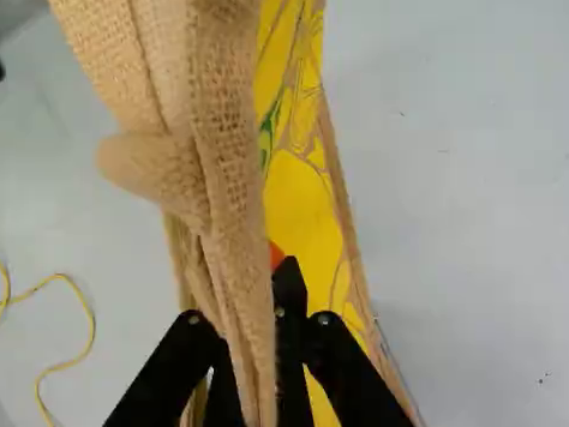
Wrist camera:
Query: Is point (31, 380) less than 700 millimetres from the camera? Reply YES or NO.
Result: NO.
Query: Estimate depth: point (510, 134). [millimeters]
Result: 829 millimetres.
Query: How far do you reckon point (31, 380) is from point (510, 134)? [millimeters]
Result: 1917 millimetres.
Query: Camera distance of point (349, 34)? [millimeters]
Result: 777 millimetres.
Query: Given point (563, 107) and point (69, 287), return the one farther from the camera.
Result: Point (69, 287).
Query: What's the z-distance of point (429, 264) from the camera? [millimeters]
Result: 922 millimetres.
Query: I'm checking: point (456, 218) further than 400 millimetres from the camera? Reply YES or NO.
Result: YES.
